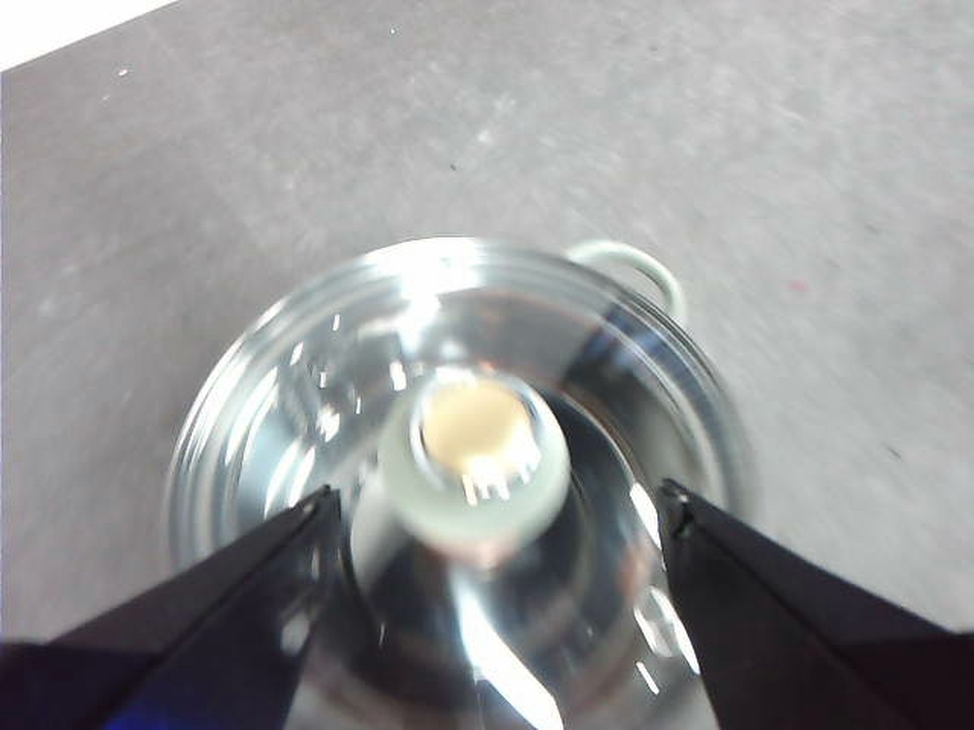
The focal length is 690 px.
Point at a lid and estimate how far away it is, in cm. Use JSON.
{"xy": [489, 396], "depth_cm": 24.3}
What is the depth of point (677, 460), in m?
0.330
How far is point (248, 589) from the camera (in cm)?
9.2
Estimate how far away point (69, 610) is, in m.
0.380
